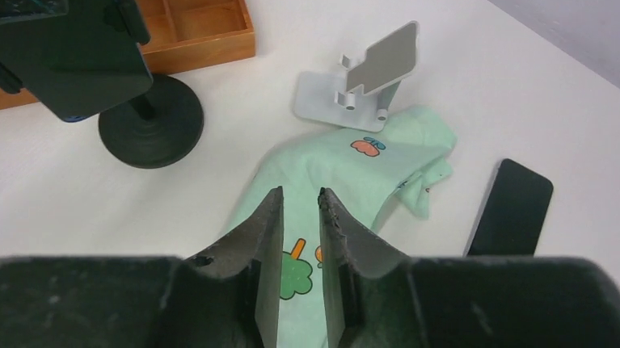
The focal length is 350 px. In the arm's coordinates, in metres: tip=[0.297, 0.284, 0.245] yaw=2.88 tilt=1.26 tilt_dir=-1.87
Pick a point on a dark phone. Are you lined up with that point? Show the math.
Dark phone: at (515, 210)
Going straight down, the gripper lands at: (277, 251)
Offset right in the picture ≈ 0.275 m
Offset up in the picture ≈ 0.049 m
Picture right, in the arm's axes = (cos(yaw), sin(yaw)) = (cos(2.88), sin(2.88)) = (-0.966, 0.259)
Picture up, in the arm's axes = (-sin(yaw), cos(yaw)) = (-0.259, -0.966)
Move = offset right × picture right + offset up × picture up = 0.275 × (-0.966, 0.259) + 0.049 × (-0.259, -0.966) = (-0.278, 0.024) m
Target = tip + move = (0.297, 0.284) + (-0.278, 0.024) = (0.019, 0.308) m
Length of the move = √((-0.278)² + 0.024²) = 0.279 m
Lined up (within 0.02 m)? 0.279 ≥ 0.02, so no
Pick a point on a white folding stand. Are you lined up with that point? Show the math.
White folding stand: at (346, 99)
Going straight down, the gripper lands at: (277, 251)
Offset right in the picture ≈ 0.067 m
Offset up in the picture ≈ 0.153 m
Picture right, in the arm's axes = (cos(yaw), sin(yaw)) = (cos(2.88), sin(2.88)) = (-0.966, 0.259)
Picture up, in the arm's axes = (-sin(yaw), cos(yaw)) = (-0.259, -0.966)
Move = offset right × picture right + offset up × picture up = 0.067 × (-0.966, 0.259) + 0.153 × (-0.259, -0.966) = (-0.104, -0.130) m
Target = tip + move = (0.297, 0.284) + (-0.104, -0.130) = (0.193, 0.154) m
Length of the move = √((-0.104)² + (-0.130)²) = 0.166 m
Lined up (within 0.02 m)? 0.166 ≥ 0.02, so no
